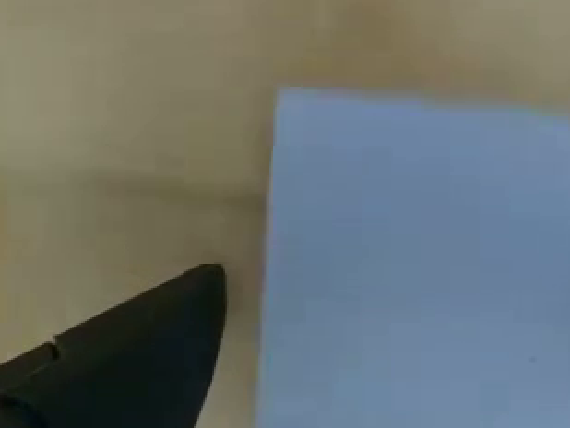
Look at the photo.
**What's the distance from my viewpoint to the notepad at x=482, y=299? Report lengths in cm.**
10.9 cm

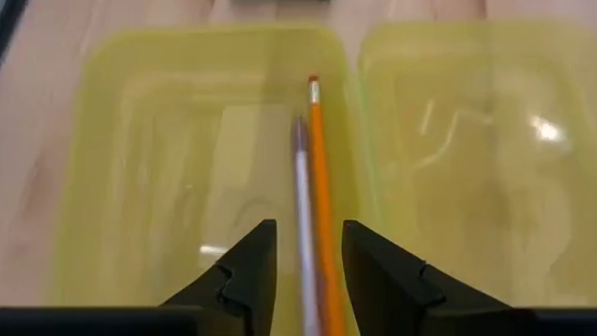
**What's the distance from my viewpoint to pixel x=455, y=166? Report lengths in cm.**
20.7 cm

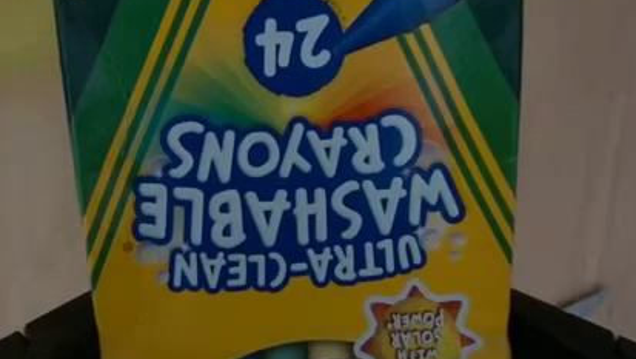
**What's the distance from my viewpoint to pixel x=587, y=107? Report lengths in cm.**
22.0 cm

